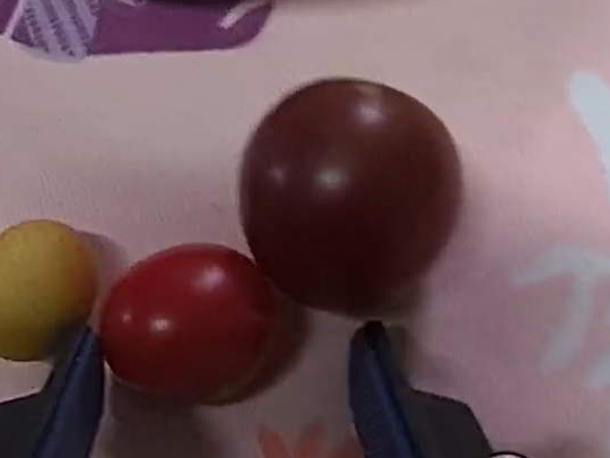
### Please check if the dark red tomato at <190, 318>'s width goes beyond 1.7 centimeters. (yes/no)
yes

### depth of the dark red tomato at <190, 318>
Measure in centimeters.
around 10.9 centimeters

